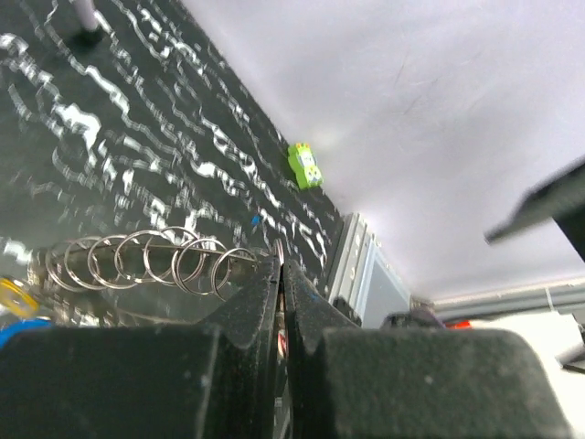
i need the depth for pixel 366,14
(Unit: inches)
~17.7 in
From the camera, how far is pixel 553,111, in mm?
~455 mm
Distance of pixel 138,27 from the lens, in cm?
~40.7 cm
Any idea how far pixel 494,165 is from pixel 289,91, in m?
~0.328 m
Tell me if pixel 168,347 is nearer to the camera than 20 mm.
nope
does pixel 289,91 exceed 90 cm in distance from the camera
nope
